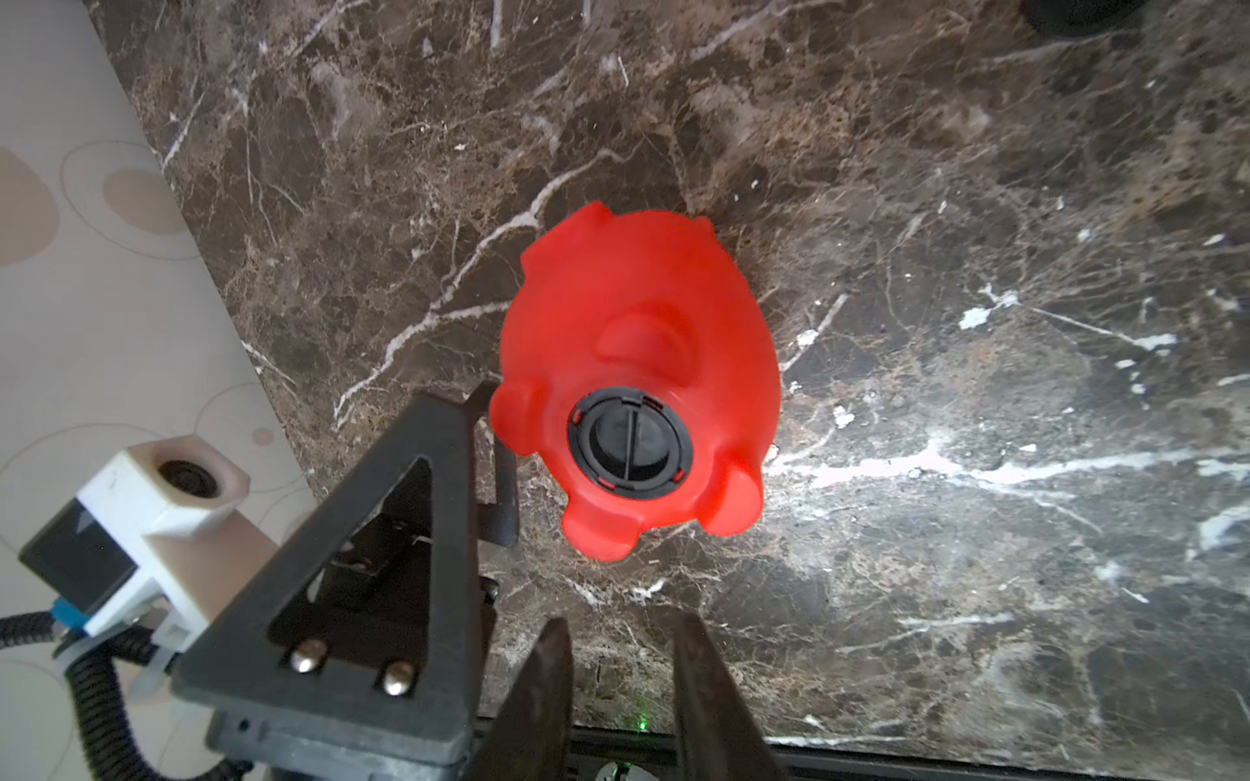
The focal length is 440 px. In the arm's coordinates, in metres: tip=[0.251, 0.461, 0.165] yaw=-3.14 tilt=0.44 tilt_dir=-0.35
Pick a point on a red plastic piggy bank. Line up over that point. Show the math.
Red plastic piggy bank: at (640, 392)
Spot straight below the gripper: (698, 496)
Offset right in the picture ≈ -0.018 m
Offset up in the picture ≈ 0.034 m
Picture right, in the arm's axes = (cos(yaw), sin(yaw)) = (cos(-3.14), sin(-3.14)) = (-1.000, -0.002)
Picture up, in the arm's axes = (-sin(yaw), cos(yaw)) = (0.002, -1.000)
Move = offset right × picture right + offset up × picture up = -0.018 × (-1.000, -0.002) + 0.034 × (0.002, -1.000) = (0.018, -0.034) m
Target = tip + move = (0.251, 0.461) + (0.018, -0.034) = (0.269, 0.427) m
Distance to move = √(0.018² + (-0.034)²) = 0.038 m
Lined up already (within 0.02 m)? 0.038 ≥ 0.02, so no
